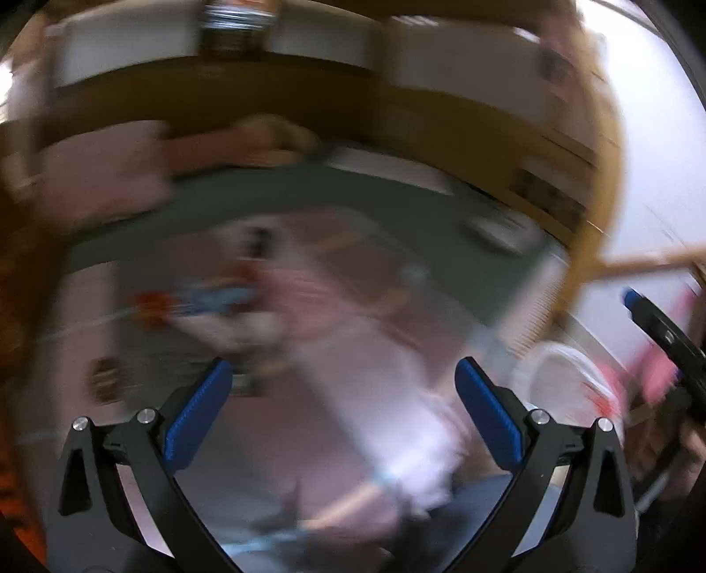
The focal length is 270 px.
I'm checking: the spot at pixel (484, 228) further than 1000 mm from the camera? Return a boolean.
false
I'm checking: the spot at pixel (445, 426) further than 240 mm from the camera? Return a boolean.
true
I'm checking: the spot at pixel (344, 97) further than 600 mm from the camera? Return a boolean.
true
I'm checking: the spot at pixel (165, 397) further than 510 mm from the camera? Return a boolean.
false
I'm checking: the spot at pixel (145, 128) further than 1500 mm from the camera? Return a boolean.
false
I'm checking: the spot at pixel (298, 232) further than 300 mm from the camera? Return a boolean.
true
